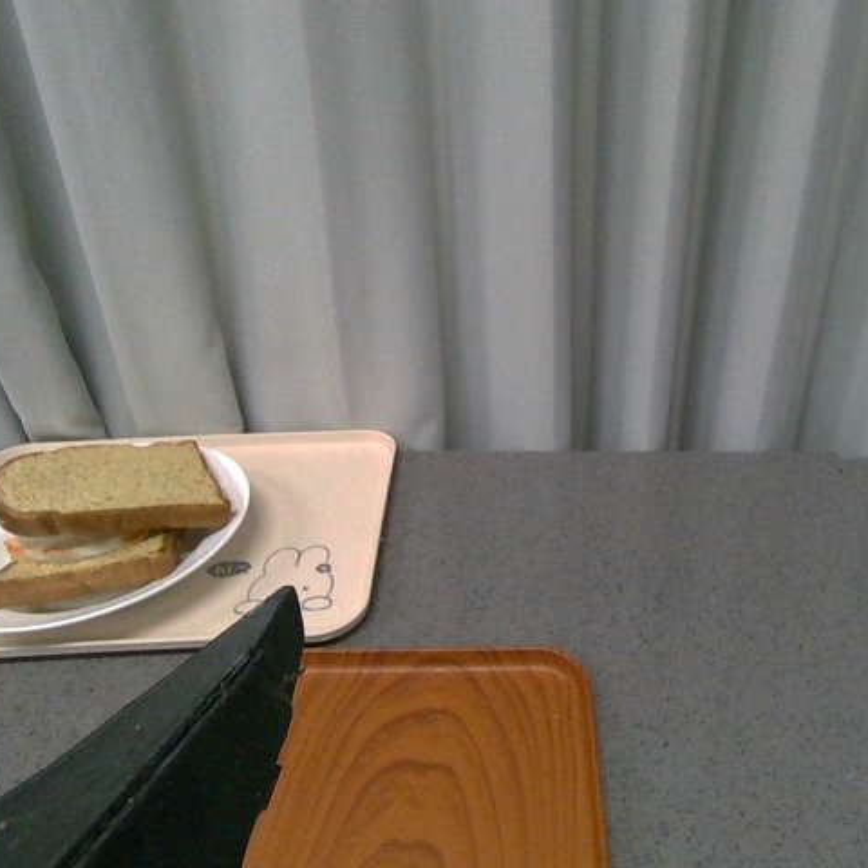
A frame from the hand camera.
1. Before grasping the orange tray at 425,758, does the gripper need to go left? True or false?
true
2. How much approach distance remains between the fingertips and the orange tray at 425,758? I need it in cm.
The orange tray at 425,758: 18 cm.
